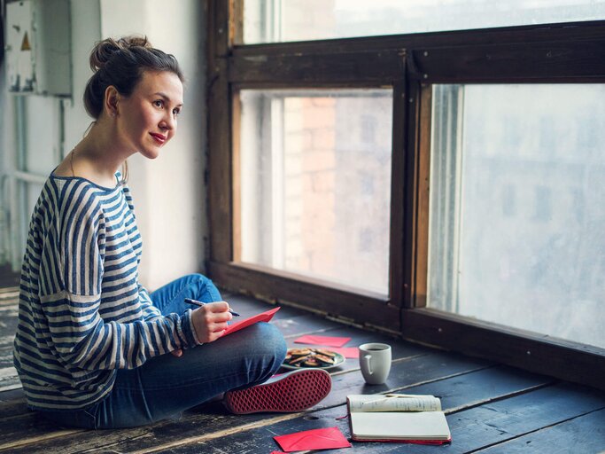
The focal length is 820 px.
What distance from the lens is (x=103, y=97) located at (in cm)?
203

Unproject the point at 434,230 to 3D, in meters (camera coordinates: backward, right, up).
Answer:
(-2.85, 0.46, -0.01)

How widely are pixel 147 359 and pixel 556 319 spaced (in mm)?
1270

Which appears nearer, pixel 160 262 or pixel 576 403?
pixel 576 403

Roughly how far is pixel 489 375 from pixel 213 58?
76.2 inches

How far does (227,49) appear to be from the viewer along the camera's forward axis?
3.60 m

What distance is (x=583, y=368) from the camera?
2414 millimetres

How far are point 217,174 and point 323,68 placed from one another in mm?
830

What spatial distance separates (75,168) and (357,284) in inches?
59.6

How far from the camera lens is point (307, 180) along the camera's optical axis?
11.2 feet

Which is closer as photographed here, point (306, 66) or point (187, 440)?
point (187, 440)

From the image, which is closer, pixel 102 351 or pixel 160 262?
pixel 102 351

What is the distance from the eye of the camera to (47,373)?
2.01 meters

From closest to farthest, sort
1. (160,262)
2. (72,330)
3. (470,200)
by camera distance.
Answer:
(72,330) → (470,200) → (160,262)

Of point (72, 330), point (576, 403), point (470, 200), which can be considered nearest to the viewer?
point (72, 330)

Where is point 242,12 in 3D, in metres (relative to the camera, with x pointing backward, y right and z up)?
(-3.57, -0.26, 0.93)

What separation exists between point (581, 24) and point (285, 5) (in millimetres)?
1409

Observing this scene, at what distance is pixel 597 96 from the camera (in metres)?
2.35

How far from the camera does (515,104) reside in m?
2.56

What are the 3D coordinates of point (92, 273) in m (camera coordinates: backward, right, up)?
(-1.88, -0.48, -0.11)

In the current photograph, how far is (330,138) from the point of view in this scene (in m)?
3.26

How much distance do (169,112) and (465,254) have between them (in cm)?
120

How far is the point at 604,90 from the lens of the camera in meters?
2.32
